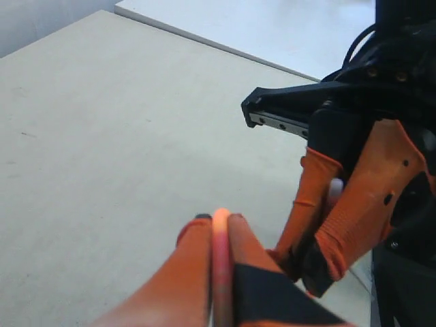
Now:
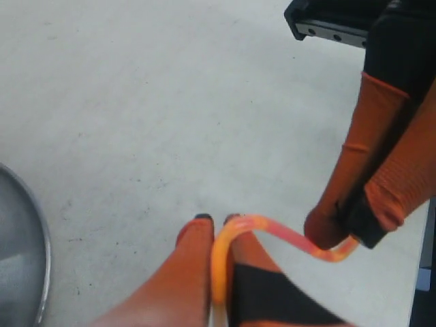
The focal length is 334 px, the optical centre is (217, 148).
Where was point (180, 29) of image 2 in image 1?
[140, 166]
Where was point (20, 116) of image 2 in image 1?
out of view
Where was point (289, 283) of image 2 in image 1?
on the gripper
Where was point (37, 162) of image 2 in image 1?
out of view
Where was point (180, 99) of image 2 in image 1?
[136, 233]
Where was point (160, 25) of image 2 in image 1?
[122, 162]
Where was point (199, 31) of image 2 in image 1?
[157, 167]
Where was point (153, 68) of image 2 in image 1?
[112, 202]
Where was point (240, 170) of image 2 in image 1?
hidden
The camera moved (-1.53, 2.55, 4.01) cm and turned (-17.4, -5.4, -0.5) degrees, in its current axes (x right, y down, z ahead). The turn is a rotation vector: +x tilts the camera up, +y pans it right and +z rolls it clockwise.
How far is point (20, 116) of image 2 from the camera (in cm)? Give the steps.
Match in image 1: out of view, so can't triangulate
Depth by eye ≈ 36.6 cm
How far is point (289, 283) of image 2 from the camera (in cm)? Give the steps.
Match in image 1: it moves with the camera, so can't triangulate
Depth by eye ≈ 7.6 cm
